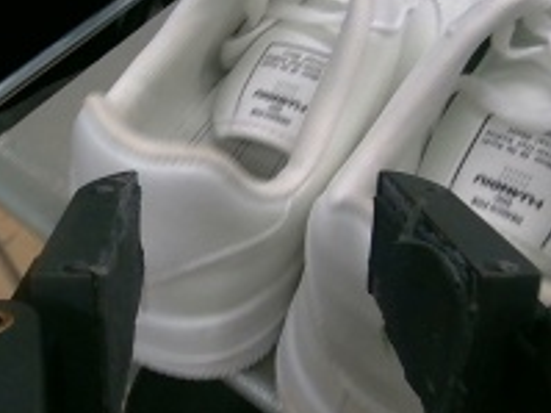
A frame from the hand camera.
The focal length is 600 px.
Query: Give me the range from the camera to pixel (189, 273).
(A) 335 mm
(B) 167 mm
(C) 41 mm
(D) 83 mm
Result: B
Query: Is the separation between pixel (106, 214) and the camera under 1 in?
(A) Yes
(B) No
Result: B
